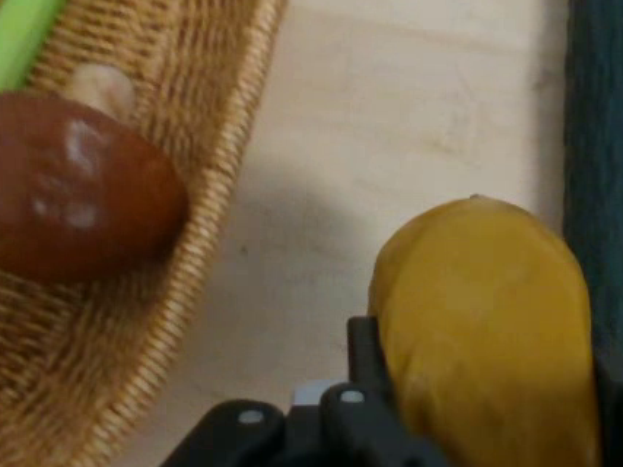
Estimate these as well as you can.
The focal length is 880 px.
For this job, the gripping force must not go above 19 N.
### Say which is nearer to the lens: the point seen at (488, 340) or the point seen at (619, 116).
the point seen at (488, 340)

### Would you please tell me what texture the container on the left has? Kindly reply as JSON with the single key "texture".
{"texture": "woven"}

### What is the depth value of the basket seen at (177, 307), in millimetres? Roughly is fine.
approx. 247 millimeters

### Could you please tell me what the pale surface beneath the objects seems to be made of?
It seems to be made of light-coloured wood.

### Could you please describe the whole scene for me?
A black gripper is at the bottom of the view, next to a rounded, mustard-yellow object over a pale surface. On the left is a tan woven basket holding a glossy reddish-brown object, with part of something light green at the top corner. A dark blue-green edge runs along the right side.

### Please report the distance between the lens and the surface at (280, 267). I need it in millimetres. Roughly is fine.
approx. 311 millimeters

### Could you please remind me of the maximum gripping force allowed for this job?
The maximum gripping force allowed is 19 N.

### Depth to the point seen at (51, 181), please. I need it in millimetres. Roughly is fine.
approx. 249 millimeters

